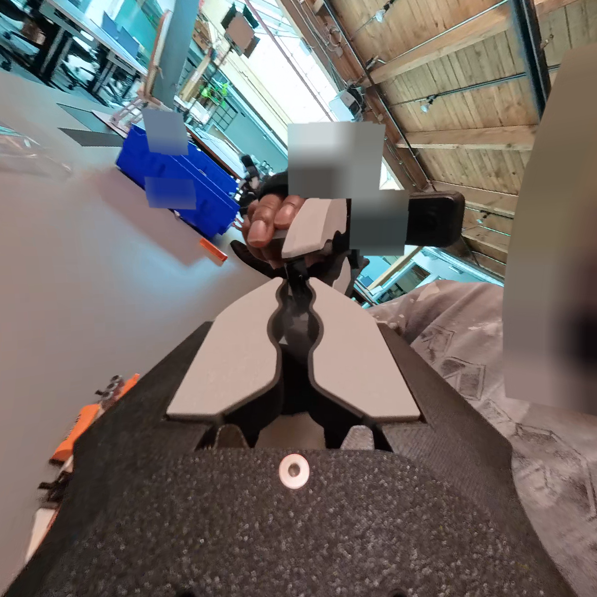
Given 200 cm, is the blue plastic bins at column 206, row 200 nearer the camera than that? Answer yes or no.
Yes

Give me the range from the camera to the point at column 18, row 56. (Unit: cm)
Its depth is about 259.5 cm.

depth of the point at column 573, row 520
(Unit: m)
Its depth is about 0.185 m.

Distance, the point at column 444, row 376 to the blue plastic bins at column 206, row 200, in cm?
62.3 cm

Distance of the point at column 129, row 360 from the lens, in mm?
241 mm or so.

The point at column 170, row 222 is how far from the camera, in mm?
It's roughly 564 mm from the lens.

